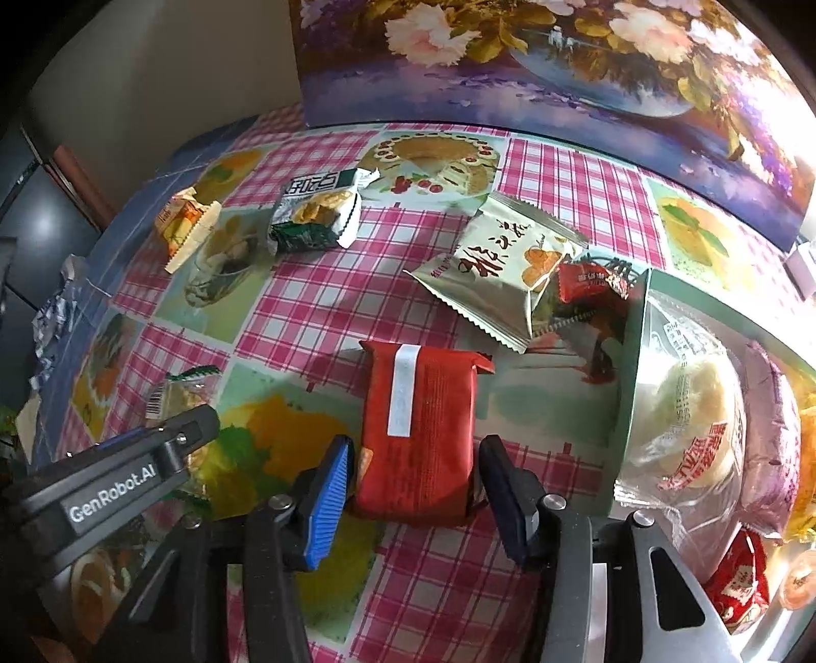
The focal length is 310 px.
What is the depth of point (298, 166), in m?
0.240
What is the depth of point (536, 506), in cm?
7.4
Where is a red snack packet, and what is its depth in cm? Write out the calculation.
Pixel: (418, 429)
Edges: (361, 430), (473, 439)
Apparent size = √((473 - 361)² + (439 - 430)²) = 112 px
Physical size ≈ 4.0 cm
Depth = focal length × physical size / apparent size = 310 × 4.0 / 112 = 11.1 cm
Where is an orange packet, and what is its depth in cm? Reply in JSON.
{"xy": [184, 225], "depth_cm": 19.1}
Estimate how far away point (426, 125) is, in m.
0.240
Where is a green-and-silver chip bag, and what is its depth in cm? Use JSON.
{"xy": [316, 214], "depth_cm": 16.4}
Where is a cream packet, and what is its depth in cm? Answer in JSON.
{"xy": [505, 260], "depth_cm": 13.9}
